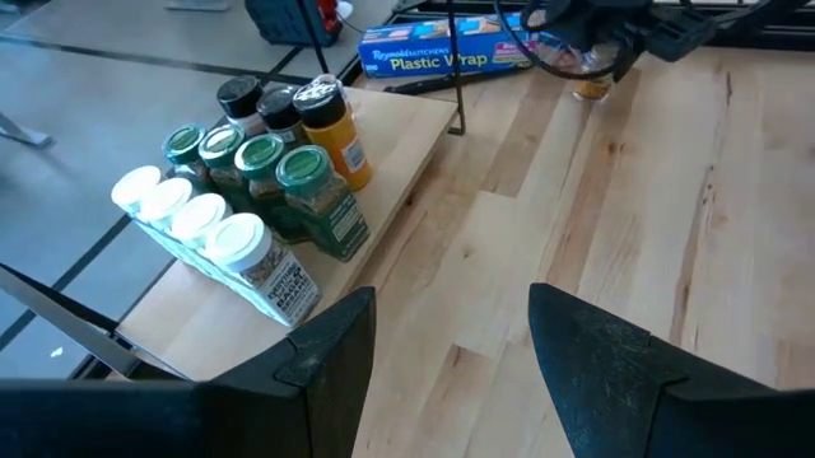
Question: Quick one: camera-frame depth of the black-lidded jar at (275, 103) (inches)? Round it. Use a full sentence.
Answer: Seen from the camera, the black-lidded jar at (275, 103) lies at a depth of 15 inches.

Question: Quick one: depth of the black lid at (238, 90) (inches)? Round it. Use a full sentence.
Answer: Seen from the camera, the black lid at (238, 90) lies at a depth of 16 inches.

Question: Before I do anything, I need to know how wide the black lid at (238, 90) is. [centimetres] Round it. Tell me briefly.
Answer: The black lid at (238, 90) has a width of 4 centimetres.

